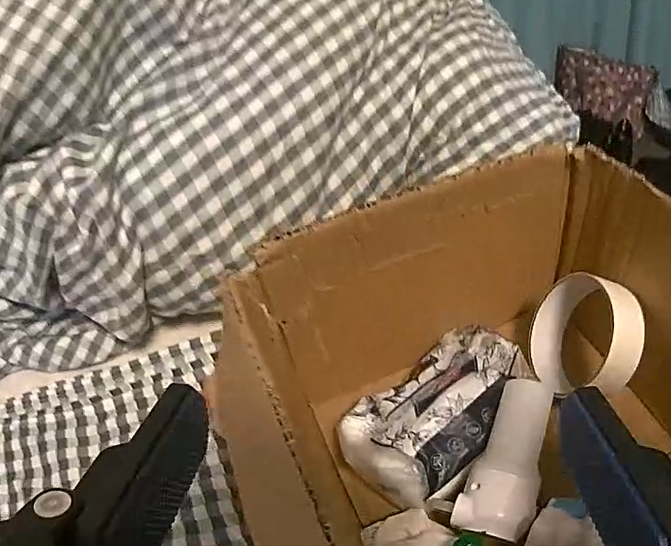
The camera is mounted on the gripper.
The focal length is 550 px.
### Report the depth value at the white bottle at (511, 467). A rough figure will do.
29 centimetres

### From where this photo was taken, how far away is the white tape roll at (631, 343)? A rough figure will do.
30 centimetres

### Given the patterned tissue pack at (430, 414) and point (426, 326), return the one closer to the camera.
the patterned tissue pack at (430, 414)

### What's the z-distance of the open cardboard box at (404, 262) from the camera? A rough figure will do.
34 centimetres

